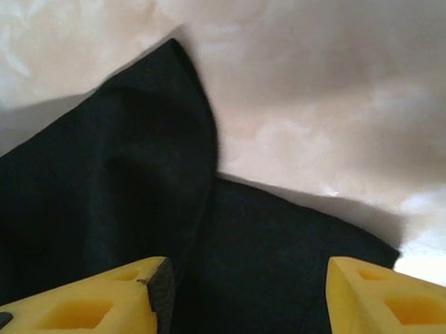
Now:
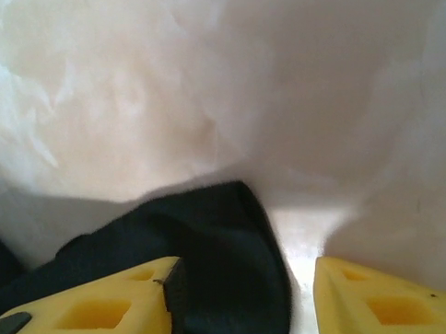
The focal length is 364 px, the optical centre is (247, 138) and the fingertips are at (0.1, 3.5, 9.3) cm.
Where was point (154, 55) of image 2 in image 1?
out of view
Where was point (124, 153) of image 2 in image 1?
[87, 46]
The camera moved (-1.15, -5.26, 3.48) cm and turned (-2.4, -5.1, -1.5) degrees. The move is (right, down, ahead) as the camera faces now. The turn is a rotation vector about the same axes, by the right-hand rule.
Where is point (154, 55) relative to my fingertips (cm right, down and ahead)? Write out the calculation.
Same point in image 1: out of view, so can't triangulate
Estimated depth: about 10.4 cm
Right of the camera = (x - centre x) * depth / focal length = (154 - 247) * 10.4 / 364 = -2.7 cm
Down from the camera = (y - centre y) * depth / focal length = (55 - 138) * 10.4 / 364 = -2.4 cm
From the fingertips = (right, down, depth) - fingertips = (-2.7, -2.4, 10.4) - (0.1, 3.5, 9.3) = (-2.8, -5.9, 1.1) cm
Would the fingertips close on that exact spot? no
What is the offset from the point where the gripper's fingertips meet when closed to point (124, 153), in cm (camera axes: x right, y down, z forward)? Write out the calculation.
Same point in image 1: (87, 46)
Lens distortion: small
Corrected for the turn = (87, 46) rotated by (2.4, 5.1, 1.5) degrees = (125, 29)
Parallax in y = 29 - 153 = -124 px
Pixels from centre = 29 - 138 = -109 px
Depth = (focal length * move down - pixels from centre * move ahead) / parallax = (364 * (-5.26) - (-109) * 3.48) / (-124) = (-1914.64 - (-379.32)) / (-124) = -1535.32 / (-124) = 12.4 cm
Right of the camera = (x - centre x) * depth / focal length = (124 - 247) * 12.4 / 364 = -4.2 cm
Down from the camera = (y - centre y) * depth / focal length = (153 - 138) * 12.4 / 364 = 0.5 cm
From the fingertips = (right, down, depth) - fingertips = (-4.2, 0.5, 12.4) - (0.1, 3.5, 9.3) = (-4.3, -3.0, 3.1) cm
Would the fingertips close on that exact spot? no
